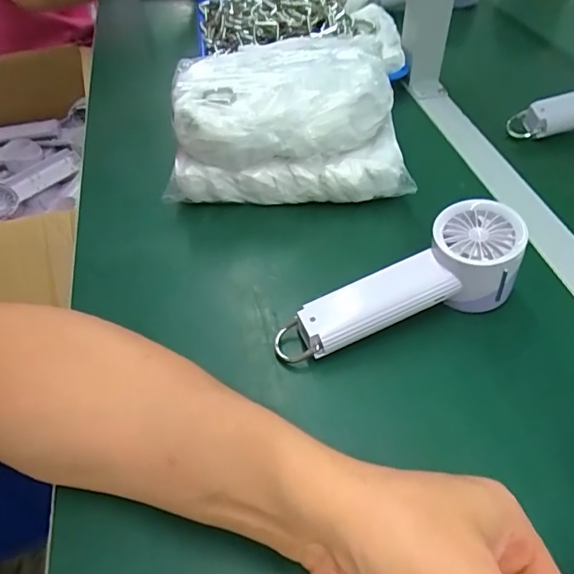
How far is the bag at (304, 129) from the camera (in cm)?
49.0
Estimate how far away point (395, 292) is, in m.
0.334
